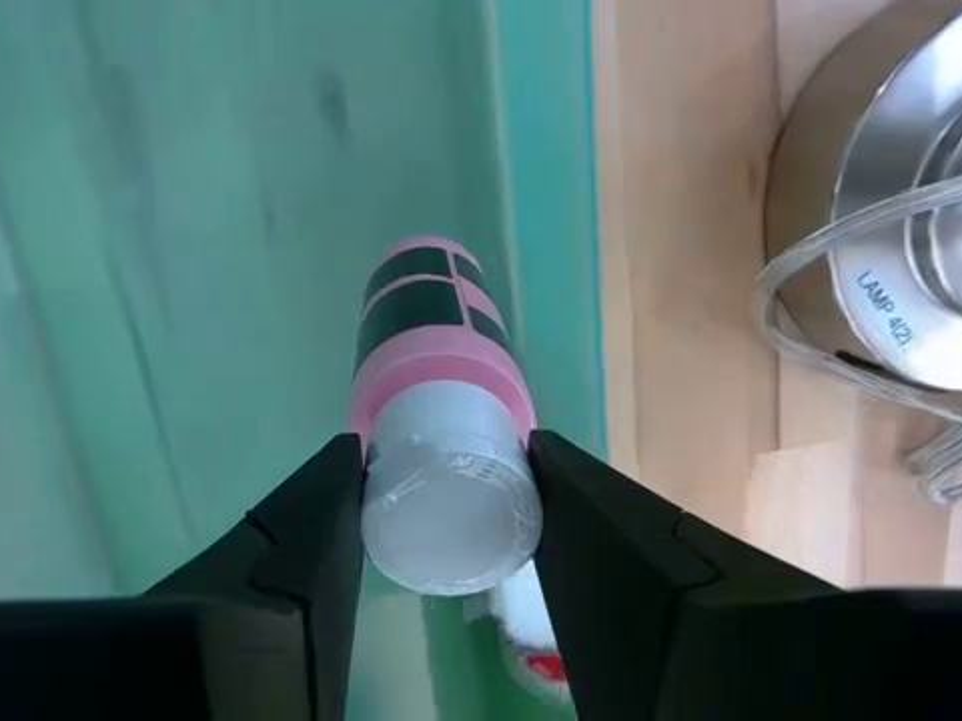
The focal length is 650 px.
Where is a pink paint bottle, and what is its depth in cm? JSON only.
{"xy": [441, 409], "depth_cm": 9.7}
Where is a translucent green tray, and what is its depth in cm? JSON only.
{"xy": [107, 183], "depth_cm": 21.1}
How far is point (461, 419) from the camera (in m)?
0.10
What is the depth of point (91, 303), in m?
0.22
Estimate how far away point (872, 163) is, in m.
0.19
